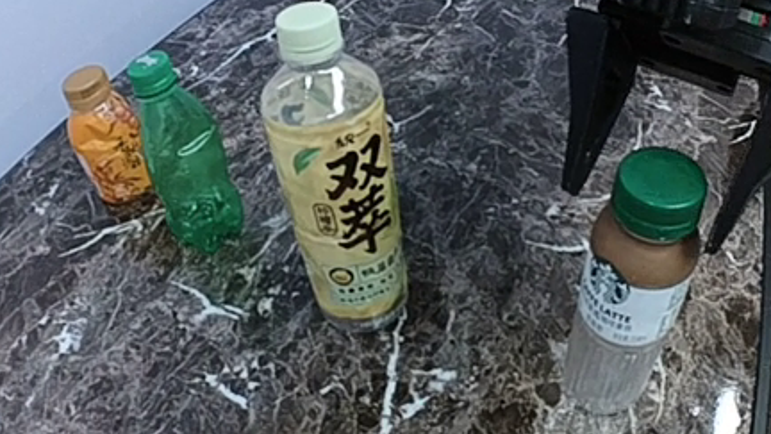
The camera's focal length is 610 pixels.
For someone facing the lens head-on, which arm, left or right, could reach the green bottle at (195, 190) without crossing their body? Right
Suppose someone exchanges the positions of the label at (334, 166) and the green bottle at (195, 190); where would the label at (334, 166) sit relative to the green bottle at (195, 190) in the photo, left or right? Left
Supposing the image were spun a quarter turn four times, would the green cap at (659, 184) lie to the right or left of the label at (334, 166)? Right
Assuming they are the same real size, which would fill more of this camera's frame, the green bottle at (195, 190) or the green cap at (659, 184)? The green cap
